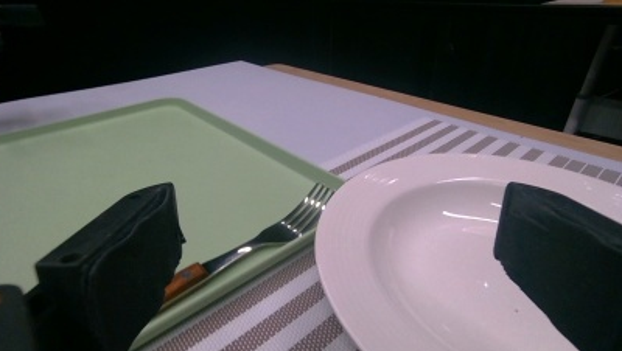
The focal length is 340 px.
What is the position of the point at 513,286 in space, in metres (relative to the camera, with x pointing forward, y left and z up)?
(0.188, -0.113, -0.062)

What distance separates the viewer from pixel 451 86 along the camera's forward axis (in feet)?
5.876

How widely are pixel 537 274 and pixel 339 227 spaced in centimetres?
12.6

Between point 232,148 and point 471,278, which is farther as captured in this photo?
point 232,148

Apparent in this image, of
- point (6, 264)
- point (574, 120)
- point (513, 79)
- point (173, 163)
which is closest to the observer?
point (6, 264)

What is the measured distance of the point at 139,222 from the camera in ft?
0.229

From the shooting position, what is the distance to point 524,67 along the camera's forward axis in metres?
1.595

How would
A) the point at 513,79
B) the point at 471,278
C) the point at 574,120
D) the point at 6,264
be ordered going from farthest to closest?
the point at 513,79, the point at 574,120, the point at 6,264, the point at 471,278

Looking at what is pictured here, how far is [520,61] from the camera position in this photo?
1597mm

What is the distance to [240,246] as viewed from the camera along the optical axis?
0.739 feet

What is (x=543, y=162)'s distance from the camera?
12.73 inches

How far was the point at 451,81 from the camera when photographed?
5.836ft

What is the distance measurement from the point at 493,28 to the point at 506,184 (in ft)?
5.597

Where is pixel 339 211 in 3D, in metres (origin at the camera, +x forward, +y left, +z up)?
(0.209, -0.018, -0.022)

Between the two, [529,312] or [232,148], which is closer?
[529,312]

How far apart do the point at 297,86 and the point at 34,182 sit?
38.9cm

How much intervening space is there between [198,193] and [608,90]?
5.758 ft

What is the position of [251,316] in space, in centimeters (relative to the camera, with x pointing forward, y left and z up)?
(18.5, 3.3, -7.7)

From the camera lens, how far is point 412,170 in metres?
0.253

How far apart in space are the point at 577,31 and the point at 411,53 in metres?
0.665

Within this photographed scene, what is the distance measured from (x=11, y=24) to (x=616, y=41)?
1794mm

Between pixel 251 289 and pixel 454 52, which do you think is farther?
pixel 454 52

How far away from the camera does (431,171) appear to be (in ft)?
0.833
